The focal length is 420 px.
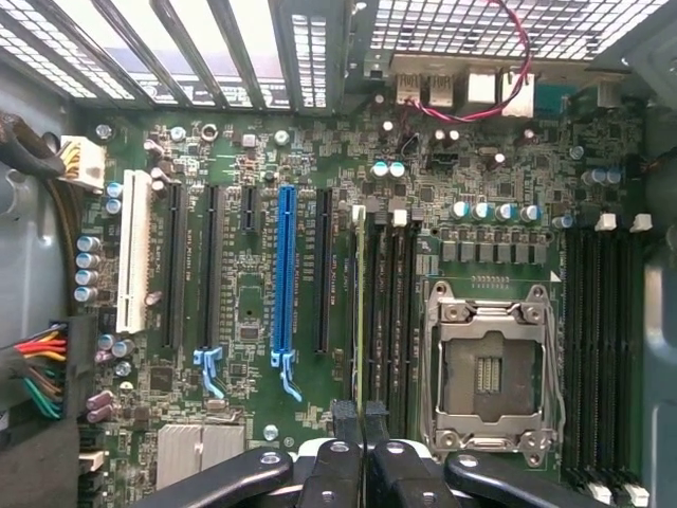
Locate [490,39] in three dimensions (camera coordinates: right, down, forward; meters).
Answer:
(0.071, -0.102, 0.193)

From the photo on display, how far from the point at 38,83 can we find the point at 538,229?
0.28 meters

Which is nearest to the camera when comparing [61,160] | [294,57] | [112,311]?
[294,57]

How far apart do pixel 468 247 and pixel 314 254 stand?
0.09 meters

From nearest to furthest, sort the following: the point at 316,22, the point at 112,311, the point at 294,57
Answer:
the point at 316,22
the point at 294,57
the point at 112,311

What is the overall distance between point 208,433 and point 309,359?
6.8cm

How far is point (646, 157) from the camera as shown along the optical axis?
24.4cm

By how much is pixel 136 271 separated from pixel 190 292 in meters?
0.03

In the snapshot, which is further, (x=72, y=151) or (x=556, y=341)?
(x=556, y=341)

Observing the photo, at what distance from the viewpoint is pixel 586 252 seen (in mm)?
240

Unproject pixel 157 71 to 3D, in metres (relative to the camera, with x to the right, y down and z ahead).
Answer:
(-0.085, -0.088, 0.194)

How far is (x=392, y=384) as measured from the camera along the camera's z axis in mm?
234

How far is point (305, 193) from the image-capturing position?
23.9 cm

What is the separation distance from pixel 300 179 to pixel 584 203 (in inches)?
6.59

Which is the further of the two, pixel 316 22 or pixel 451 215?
pixel 451 215

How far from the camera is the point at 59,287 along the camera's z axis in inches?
8.89

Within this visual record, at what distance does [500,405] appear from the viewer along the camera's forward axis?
235 millimetres

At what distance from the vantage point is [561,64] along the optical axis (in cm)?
21.0

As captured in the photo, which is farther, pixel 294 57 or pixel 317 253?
pixel 317 253

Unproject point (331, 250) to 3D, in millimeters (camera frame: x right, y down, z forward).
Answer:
(-3, -5, 237)

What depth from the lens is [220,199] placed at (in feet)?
0.76

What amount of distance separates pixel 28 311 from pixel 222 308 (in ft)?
0.31

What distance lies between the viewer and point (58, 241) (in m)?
0.23
